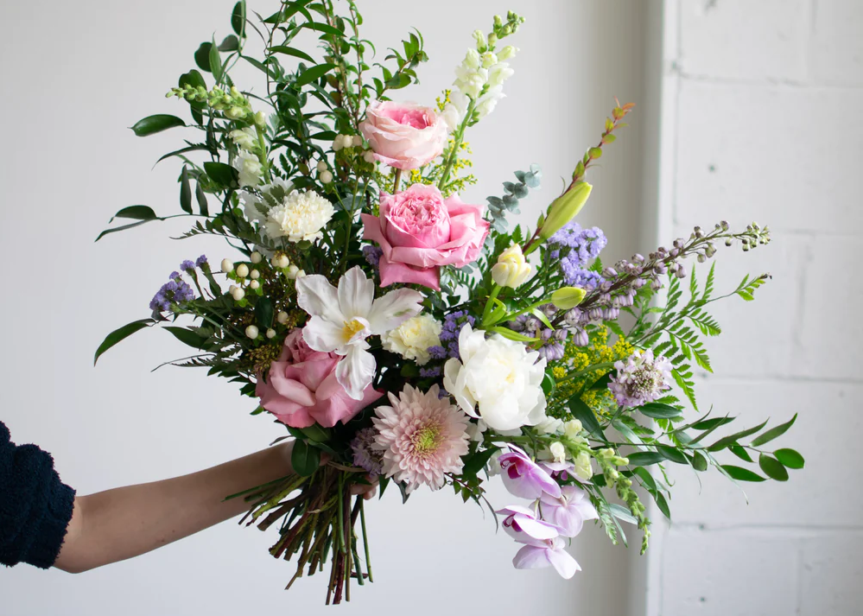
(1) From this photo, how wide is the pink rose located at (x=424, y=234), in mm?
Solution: About 94 millimetres
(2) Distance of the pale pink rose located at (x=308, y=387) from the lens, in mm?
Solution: About 741 millimetres
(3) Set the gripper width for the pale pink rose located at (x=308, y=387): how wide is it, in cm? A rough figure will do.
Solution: About 8 centimetres
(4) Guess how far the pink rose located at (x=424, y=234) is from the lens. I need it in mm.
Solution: About 709 millimetres
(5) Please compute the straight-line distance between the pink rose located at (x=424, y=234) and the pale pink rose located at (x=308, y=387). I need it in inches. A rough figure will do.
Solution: About 6 inches
